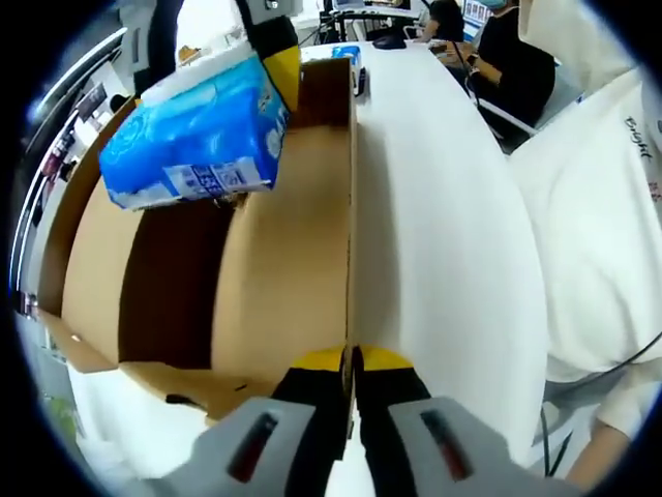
Question: How far is the point at [386, 147] from the point at [252, 293], in cm? A rough figure will do. Say it as you would aloud.
Answer: twenty centimetres

Question: The point at [252, 293] vs the point at [414, 431], which is nearer the lens?
Answer: the point at [414, 431]

Question: I want to know how far the point at [386, 147] is from the camera. (in cm) A rough figure will do. Say it as you would aloud.
Answer: twenty-two centimetres

Question: Which sits further from the lens, the point at [309, 414] or the point at [245, 231]?
Answer: the point at [245, 231]

Question: How much distance separates the camera from the point at [375, 127], in cm? A rough figure will do. Say it as you would aloud.
Answer: twenty-three centimetres

Question: What depth does the camera see the point at [457, 92] at, in cm? A rough figure will do. Say it as you would aloud.
Answer: twenty-six centimetres

